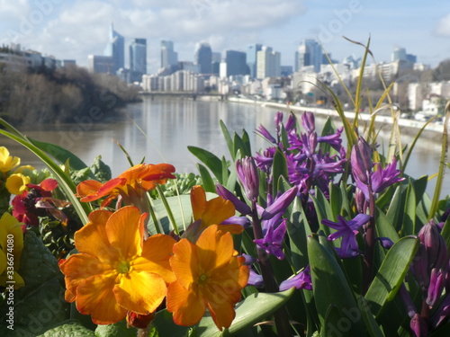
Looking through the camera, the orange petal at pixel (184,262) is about 35 cm away.
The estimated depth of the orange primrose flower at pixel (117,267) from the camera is 35 cm.
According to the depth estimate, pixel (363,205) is 36 cm from the camera.
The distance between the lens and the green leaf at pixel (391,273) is 36 cm.
